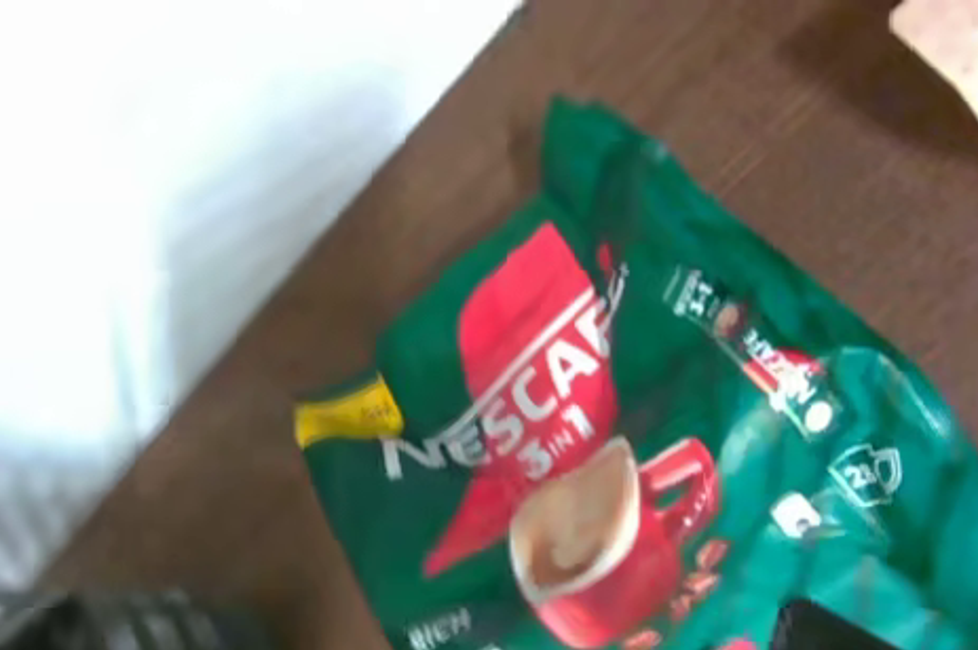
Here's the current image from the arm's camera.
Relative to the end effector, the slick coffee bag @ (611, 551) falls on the right.
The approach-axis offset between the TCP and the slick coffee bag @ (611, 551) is 8.4 centimeters.
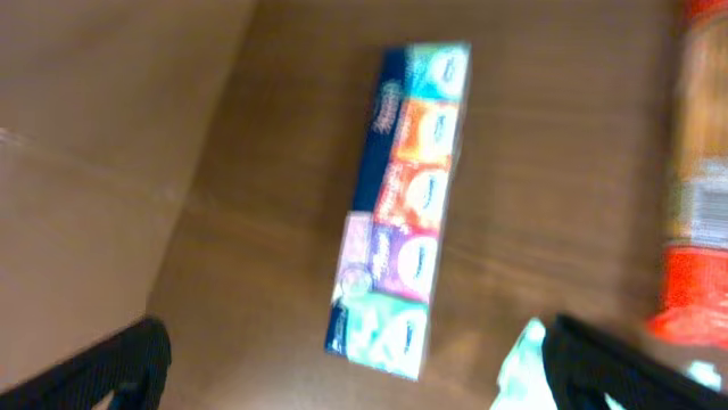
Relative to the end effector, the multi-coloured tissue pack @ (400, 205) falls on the right.
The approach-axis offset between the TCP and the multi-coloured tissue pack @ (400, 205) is 19.4 centimeters.
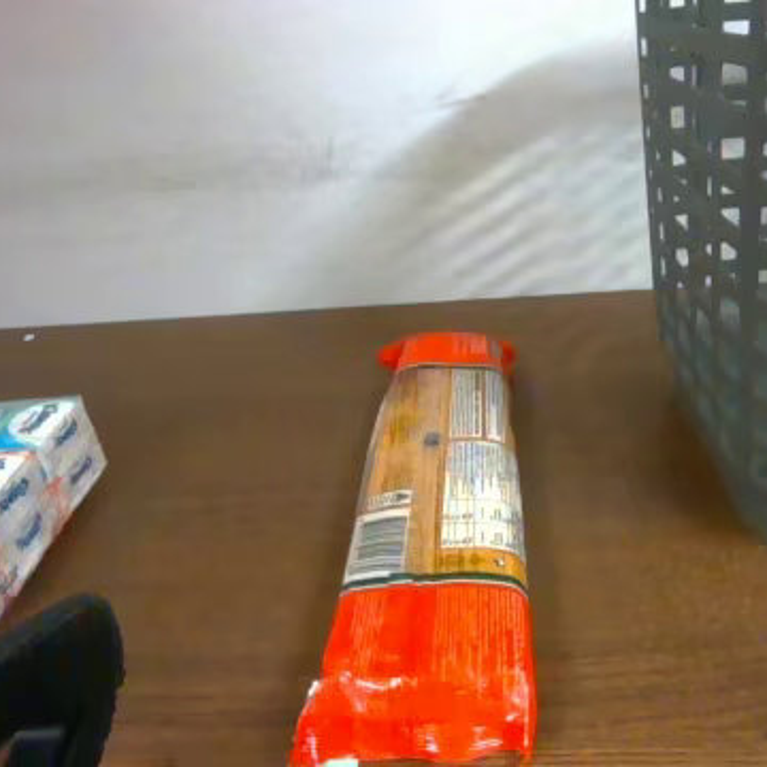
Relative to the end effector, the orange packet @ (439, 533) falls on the left.
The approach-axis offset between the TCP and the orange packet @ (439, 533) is 17.9 centimeters.
